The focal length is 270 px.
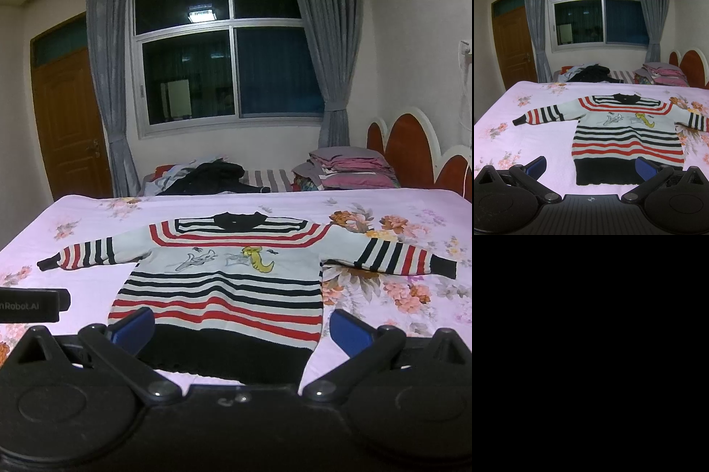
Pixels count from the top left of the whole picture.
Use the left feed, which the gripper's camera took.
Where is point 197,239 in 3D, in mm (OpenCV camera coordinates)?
(-106, 11, 735)

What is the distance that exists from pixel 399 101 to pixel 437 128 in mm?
565

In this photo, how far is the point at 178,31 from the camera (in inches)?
71.46

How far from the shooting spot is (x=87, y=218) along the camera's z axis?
36.20 inches

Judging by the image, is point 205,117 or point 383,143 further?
point 205,117

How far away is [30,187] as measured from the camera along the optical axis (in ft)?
7.349

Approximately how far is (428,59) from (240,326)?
1.853m

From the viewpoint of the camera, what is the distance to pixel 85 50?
1763 mm

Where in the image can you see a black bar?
(10,304)

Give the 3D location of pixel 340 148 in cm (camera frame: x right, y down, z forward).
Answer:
(67.6, -58.1, 161.3)

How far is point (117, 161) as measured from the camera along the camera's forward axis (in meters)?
2.179

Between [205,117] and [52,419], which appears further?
[205,117]

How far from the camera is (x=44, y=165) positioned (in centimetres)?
230.4

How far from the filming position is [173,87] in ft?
6.877

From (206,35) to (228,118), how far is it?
0.827m

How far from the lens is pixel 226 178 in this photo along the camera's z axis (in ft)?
5.892

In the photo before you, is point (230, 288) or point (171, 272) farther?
point (171, 272)

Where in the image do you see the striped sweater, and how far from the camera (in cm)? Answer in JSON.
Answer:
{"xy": [228, 276], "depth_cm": 58.5}

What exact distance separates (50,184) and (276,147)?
94.00 inches
